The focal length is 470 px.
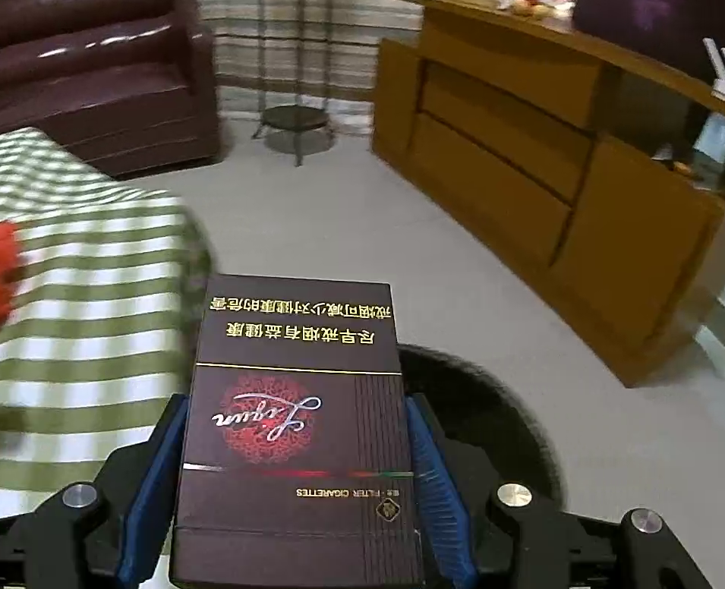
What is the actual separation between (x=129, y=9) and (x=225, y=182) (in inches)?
39.16

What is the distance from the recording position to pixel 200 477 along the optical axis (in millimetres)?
90

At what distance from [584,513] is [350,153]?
5.111 ft

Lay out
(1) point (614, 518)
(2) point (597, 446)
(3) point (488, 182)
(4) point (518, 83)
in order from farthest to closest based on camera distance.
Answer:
1. (3) point (488, 182)
2. (4) point (518, 83)
3. (2) point (597, 446)
4. (1) point (614, 518)

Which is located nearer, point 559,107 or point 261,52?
point 559,107

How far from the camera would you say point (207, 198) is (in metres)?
1.49

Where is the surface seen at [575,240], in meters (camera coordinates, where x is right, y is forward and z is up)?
(0.522, 1.055, 0.129)

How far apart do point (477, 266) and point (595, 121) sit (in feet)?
1.83

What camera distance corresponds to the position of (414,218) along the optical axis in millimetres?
1498

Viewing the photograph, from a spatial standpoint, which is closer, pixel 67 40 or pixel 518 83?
pixel 518 83

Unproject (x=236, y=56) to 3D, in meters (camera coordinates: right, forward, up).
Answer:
(-0.545, 1.876, 1.086)

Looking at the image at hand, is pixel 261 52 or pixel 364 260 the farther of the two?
pixel 261 52

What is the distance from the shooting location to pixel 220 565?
7.8 cm

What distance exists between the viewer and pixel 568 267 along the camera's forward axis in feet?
3.60

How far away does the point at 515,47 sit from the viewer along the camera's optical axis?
3.259 feet

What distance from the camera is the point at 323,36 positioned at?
67.87 inches

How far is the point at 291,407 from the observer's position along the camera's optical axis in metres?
0.11

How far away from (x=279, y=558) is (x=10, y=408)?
159 mm

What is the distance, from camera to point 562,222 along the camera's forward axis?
107.6 cm

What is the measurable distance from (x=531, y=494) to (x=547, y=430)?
3.054 ft

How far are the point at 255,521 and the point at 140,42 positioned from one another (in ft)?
6.76

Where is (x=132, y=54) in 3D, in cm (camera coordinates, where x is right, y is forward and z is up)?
(-93.0, 159.5, 101.5)

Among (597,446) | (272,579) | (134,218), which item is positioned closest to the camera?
(272,579)
